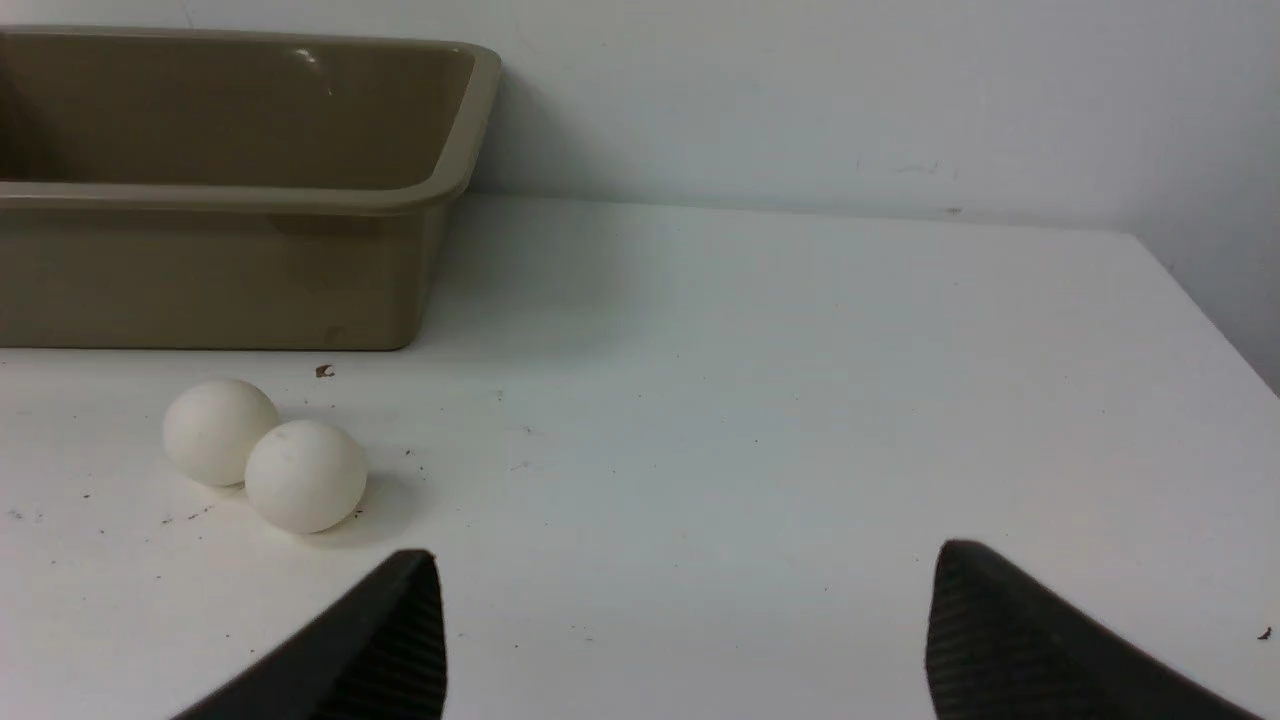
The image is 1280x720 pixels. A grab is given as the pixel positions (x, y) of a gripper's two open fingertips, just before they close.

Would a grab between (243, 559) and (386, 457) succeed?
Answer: Yes

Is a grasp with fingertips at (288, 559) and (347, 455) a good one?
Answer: Yes

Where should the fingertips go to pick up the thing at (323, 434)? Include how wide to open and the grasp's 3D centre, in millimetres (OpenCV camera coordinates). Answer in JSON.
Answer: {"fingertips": [[212, 530], [402, 468]], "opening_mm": 68, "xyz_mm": [-127, 45, 333]}

